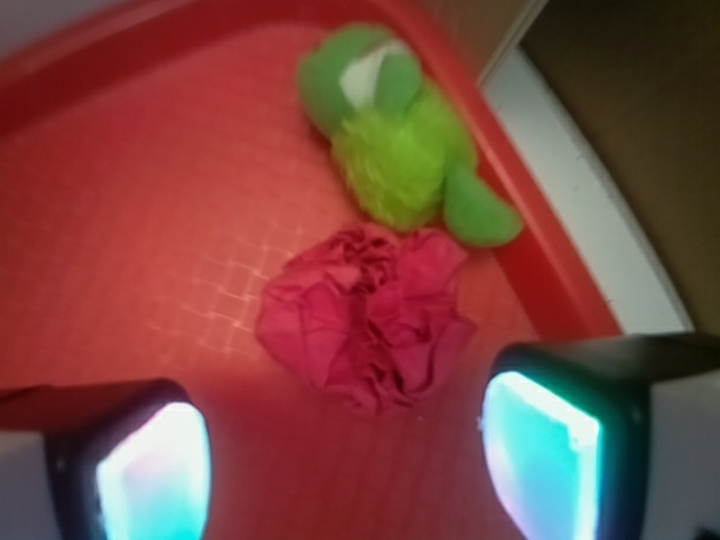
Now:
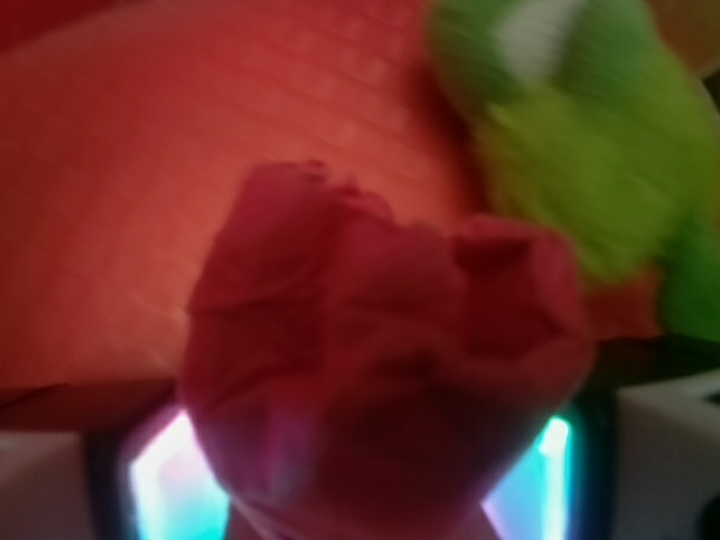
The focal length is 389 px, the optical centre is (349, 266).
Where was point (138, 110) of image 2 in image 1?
[131, 155]
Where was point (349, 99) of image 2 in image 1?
[257, 133]
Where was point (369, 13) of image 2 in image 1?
[269, 76]
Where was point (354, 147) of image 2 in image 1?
[260, 163]
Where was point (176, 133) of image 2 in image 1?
[154, 166]
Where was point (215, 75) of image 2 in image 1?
[175, 129]
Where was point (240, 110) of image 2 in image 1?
[190, 149]
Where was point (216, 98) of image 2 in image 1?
[176, 143]
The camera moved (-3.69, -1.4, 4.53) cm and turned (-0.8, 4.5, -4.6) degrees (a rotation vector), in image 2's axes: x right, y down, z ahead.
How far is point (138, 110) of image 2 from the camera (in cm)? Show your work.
In image 1: (131, 155)
Lens distortion: too large to triangulate
Depth by eye ~ 7.1 cm
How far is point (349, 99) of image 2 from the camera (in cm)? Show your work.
In image 1: (257, 133)
Lens distortion: small
Without the rotation = (257, 133) rotated by (0.8, -4.5, 4.6) degrees = (235, 116)
Parallax in x = 235 - 349 = -114 px
Pixels from centre = 235 - 349 = -114 px
Depth = (focal length * move right - pixels from centre * move ahead) / parallax = (389 * (-3.69) - (-114) * 4.53) / (-114) = (-1435.41 - (-516.42)) / (-114) = -918.99 / (-114) = 8.1 cm
